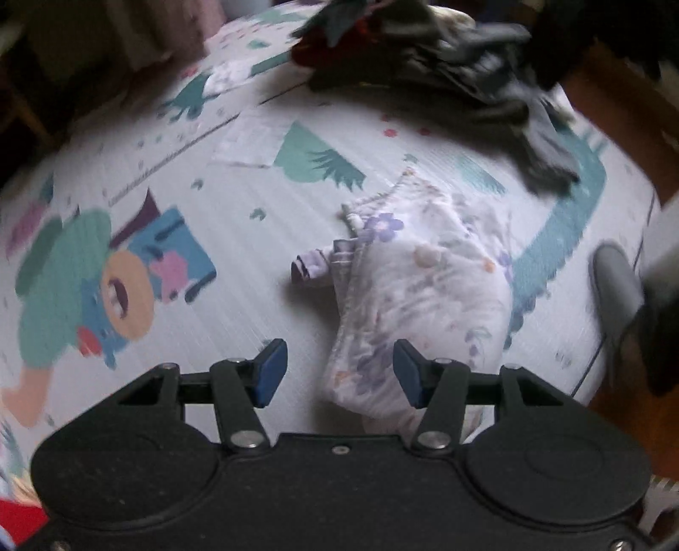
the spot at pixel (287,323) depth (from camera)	38cm
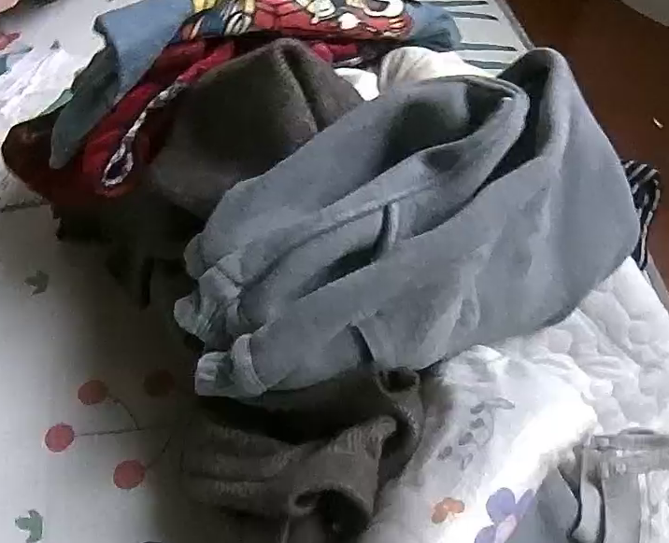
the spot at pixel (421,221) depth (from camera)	37cm
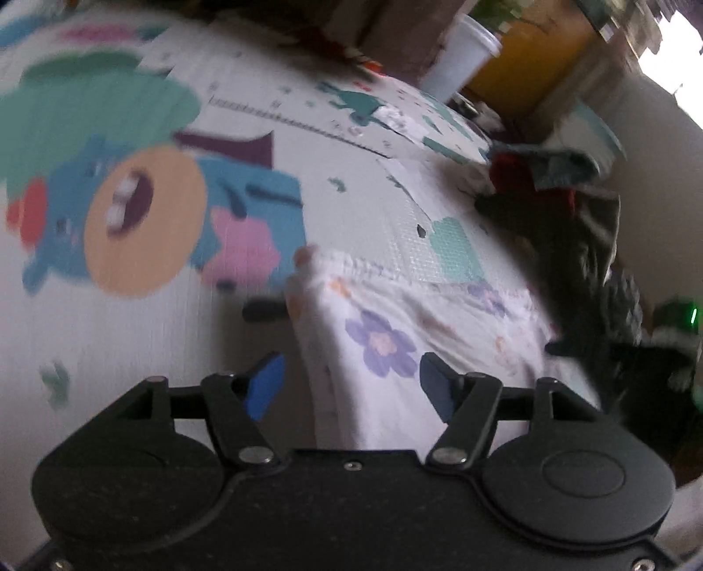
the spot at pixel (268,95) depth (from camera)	43cm
